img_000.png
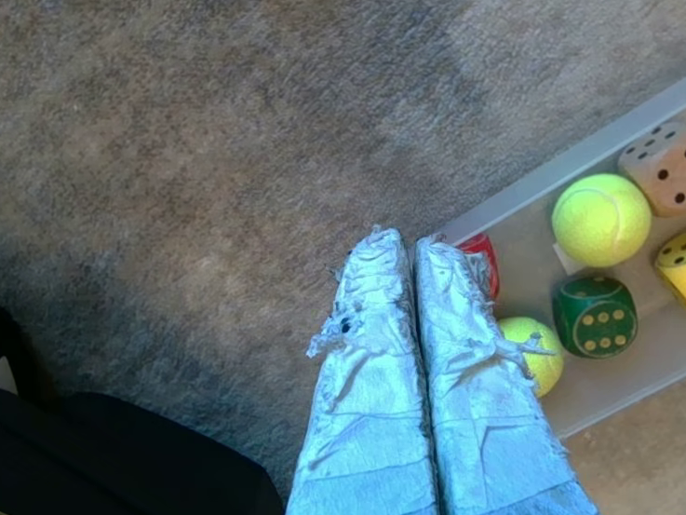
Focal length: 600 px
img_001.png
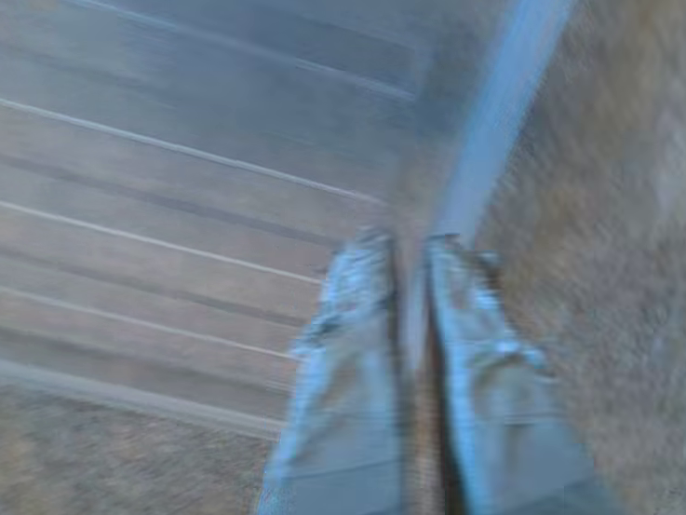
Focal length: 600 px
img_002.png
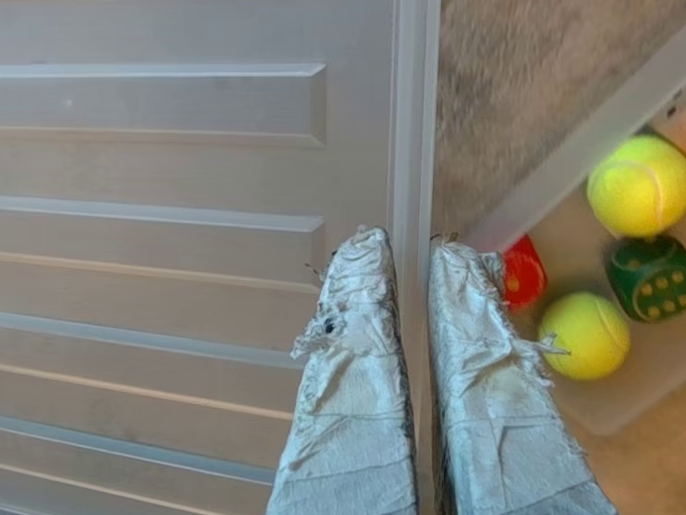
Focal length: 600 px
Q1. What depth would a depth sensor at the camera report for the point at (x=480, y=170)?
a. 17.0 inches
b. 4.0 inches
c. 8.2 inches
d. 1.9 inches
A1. a

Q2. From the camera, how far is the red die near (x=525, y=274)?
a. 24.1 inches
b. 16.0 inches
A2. b

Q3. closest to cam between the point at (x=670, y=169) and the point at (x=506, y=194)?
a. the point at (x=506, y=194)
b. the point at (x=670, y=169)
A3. b

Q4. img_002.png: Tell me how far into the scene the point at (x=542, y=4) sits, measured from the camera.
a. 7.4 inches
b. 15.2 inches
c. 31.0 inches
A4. b

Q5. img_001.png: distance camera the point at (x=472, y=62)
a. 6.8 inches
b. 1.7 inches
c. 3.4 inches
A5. a

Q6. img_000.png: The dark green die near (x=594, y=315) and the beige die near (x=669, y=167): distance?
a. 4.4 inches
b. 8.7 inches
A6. a

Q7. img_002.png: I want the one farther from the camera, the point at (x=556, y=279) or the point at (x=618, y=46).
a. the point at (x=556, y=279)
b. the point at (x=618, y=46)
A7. a

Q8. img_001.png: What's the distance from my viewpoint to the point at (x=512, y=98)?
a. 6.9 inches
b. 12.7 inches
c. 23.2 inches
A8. a

